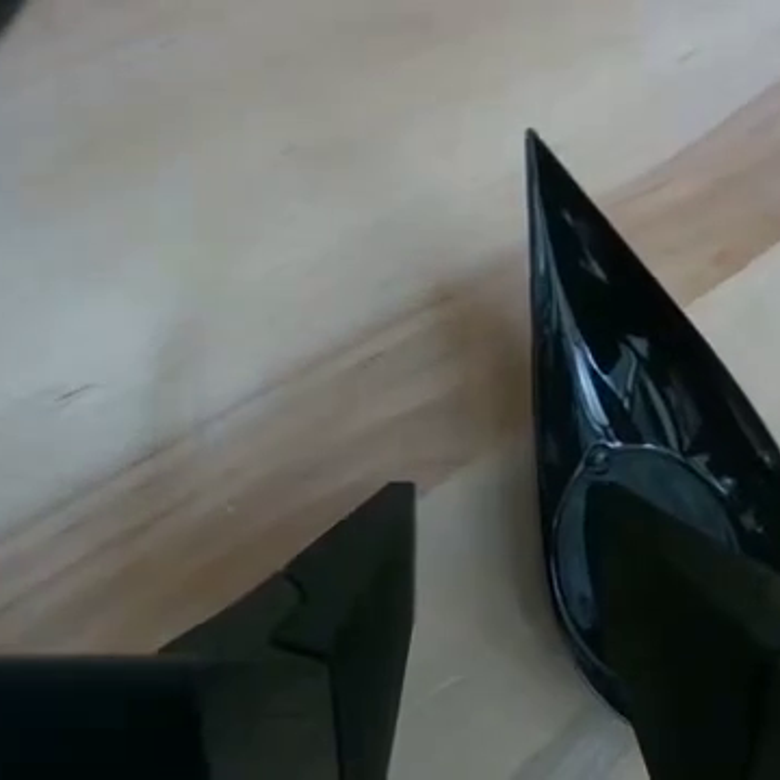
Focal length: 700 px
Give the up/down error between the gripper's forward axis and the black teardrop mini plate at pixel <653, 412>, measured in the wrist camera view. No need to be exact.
0.01 m up

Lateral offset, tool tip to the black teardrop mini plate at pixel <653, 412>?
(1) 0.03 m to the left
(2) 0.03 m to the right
(2) 0.03 m to the right

